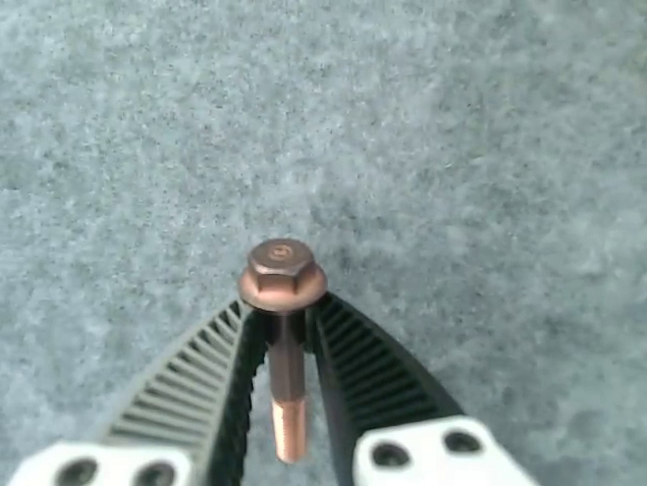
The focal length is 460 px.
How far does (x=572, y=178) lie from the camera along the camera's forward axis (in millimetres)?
154

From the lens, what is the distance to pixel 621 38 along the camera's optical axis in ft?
0.510

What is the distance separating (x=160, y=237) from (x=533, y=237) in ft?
0.401

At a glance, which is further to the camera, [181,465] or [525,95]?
[525,95]

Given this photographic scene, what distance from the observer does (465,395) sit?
15.1cm

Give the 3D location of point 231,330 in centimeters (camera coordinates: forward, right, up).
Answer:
(10.7, -2.1, -2.0)

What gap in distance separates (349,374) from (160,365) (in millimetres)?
39

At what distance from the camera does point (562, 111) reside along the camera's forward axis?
0.506 feet

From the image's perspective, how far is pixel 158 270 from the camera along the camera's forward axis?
0.494 feet

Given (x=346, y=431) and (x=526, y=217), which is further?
(x=526, y=217)

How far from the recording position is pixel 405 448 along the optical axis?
7.3cm

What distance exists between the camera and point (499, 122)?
0.154 m

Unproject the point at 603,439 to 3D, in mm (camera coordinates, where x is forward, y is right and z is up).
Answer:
(152, 91, -64)

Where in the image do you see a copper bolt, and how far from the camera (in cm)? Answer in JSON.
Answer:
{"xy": [284, 335], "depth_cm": 11.5}

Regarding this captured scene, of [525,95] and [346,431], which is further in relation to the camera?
[525,95]

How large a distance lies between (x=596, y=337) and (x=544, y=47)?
9.7 cm

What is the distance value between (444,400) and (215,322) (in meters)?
0.054

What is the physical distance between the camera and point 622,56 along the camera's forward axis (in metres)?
0.155
